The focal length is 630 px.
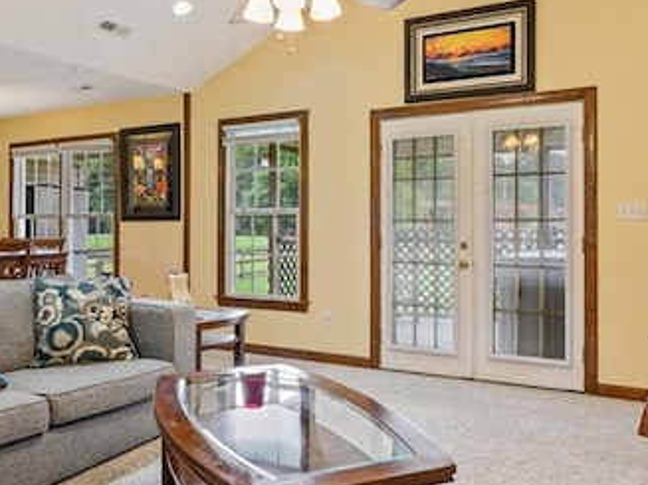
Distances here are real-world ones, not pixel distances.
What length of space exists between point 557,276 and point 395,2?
2.43 m

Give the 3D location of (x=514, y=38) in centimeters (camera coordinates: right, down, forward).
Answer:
(138, -149, 459)

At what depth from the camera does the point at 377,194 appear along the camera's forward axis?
16.9 feet

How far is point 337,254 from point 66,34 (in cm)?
275

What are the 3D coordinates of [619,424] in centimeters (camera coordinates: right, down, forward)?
(171, 106, 377)

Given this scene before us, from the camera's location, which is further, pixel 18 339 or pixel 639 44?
pixel 639 44

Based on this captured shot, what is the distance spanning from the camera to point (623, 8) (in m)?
4.23

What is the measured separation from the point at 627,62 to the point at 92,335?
377 centimetres

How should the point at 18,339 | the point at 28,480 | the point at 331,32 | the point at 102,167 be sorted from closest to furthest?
the point at 28,480 < the point at 18,339 < the point at 331,32 < the point at 102,167

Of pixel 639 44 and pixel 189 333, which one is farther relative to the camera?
pixel 639 44

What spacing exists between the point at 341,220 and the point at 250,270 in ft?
3.74

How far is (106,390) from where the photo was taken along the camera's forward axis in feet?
9.52

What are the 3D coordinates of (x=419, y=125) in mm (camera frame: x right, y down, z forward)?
(745, -926, 4975)

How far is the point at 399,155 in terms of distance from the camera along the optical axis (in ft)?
16.7

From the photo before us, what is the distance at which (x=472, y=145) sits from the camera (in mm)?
4766

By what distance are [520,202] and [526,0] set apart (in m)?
1.45

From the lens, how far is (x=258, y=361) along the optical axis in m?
5.39

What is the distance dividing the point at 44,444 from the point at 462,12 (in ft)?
13.2

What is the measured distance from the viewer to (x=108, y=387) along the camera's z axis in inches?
115

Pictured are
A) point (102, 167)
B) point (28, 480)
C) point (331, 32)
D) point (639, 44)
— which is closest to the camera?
point (28, 480)

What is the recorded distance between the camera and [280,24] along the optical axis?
8.55 feet

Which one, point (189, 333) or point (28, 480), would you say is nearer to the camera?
point (28, 480)

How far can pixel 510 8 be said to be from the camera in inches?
181
